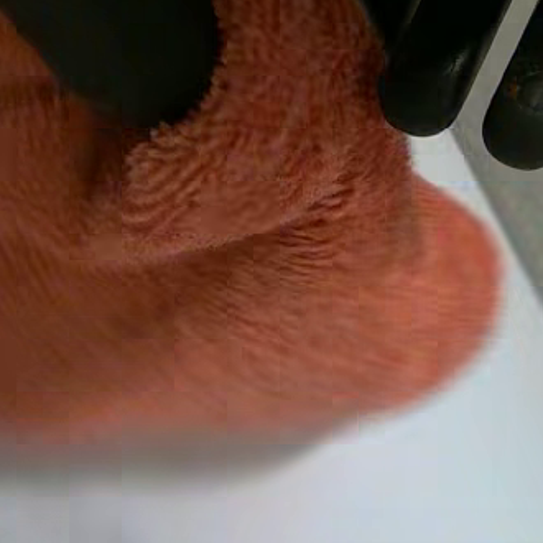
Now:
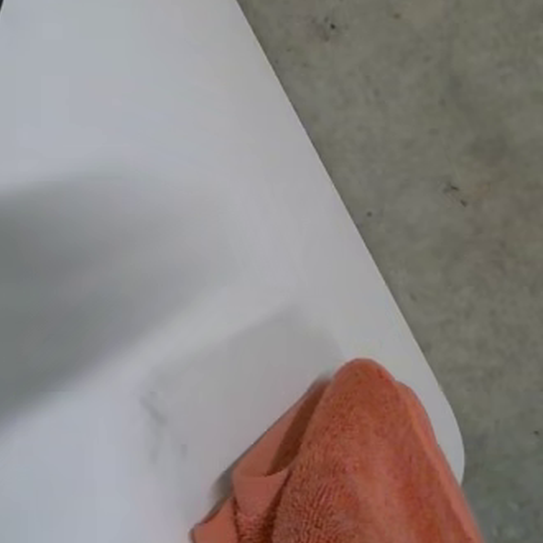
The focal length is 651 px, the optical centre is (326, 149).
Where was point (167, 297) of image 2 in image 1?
out of view
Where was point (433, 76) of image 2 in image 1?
out of view
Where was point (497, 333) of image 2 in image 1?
out of view
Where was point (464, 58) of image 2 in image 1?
out of view
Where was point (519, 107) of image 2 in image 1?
out of view
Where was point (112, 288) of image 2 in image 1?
out of view
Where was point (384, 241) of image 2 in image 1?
out of view
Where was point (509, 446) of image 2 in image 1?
out of view
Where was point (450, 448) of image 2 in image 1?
out of view
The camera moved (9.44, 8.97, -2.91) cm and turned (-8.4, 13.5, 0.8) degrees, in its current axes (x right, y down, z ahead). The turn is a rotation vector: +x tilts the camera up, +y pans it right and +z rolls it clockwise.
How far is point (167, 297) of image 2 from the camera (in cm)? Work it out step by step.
In image 1: out of view, so can't triangulate
Estimated depth: about 35.1 cm
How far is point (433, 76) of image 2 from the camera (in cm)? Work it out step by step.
In image 1: out of view, so can't triangulate
Estimated depth: about 63.7 cm
